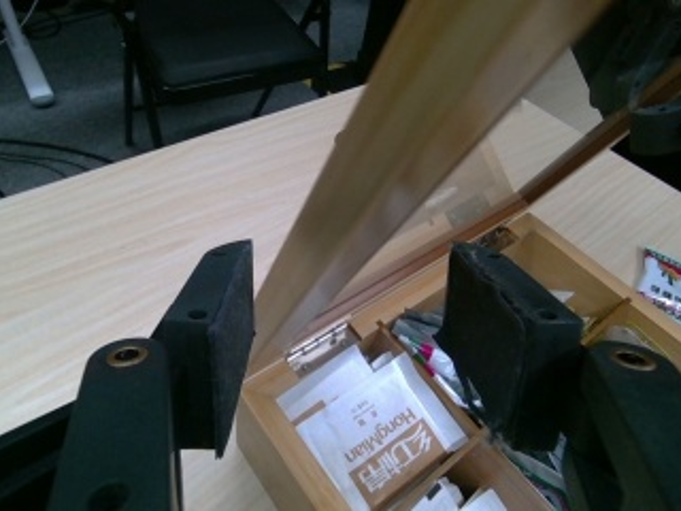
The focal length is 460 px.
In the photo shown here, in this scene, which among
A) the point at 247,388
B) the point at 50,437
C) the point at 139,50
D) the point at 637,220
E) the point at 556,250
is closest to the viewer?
the point at 50,437

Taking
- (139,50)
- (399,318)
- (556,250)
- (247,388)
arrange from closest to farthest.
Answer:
(247,388)
(399,318)
(556,250)
(139,50)

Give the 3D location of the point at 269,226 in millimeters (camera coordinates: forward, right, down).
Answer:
(375, -58, -23)

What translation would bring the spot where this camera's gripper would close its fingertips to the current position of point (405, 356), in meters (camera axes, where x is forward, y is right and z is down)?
(0.114, 0.029, 0.042)

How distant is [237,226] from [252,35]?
2.686ft

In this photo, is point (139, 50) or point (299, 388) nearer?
point (299, 388)

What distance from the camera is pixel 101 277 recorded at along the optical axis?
0.318 m

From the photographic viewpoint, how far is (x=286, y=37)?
3.438ft

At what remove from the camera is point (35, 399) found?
25.8 cm

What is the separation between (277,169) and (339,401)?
0.857 feet

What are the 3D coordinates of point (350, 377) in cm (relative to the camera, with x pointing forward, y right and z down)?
(22.4, 0.4, 5.9)

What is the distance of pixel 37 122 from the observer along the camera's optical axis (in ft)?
4.409

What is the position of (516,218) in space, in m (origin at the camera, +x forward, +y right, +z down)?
(0.311, 0.115, -0.024)

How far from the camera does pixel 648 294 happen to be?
38.3 centimetres

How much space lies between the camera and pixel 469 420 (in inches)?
8.46

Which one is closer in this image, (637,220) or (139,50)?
(637,220)

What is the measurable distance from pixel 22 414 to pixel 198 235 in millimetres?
166

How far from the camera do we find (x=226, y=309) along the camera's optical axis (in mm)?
80

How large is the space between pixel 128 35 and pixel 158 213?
66.9 centimetres

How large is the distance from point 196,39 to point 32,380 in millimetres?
904

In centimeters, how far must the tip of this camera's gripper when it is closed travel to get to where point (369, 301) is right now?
13.4

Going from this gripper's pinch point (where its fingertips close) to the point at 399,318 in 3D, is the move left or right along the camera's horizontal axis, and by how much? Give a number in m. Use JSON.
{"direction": "right", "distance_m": 0.028}

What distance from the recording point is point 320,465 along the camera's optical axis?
0.190 m

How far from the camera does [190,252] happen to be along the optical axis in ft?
1.135

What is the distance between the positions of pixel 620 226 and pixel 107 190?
459 mm

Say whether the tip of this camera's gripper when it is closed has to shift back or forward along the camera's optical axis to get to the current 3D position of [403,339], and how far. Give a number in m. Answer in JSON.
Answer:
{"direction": "forward", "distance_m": 0.119}
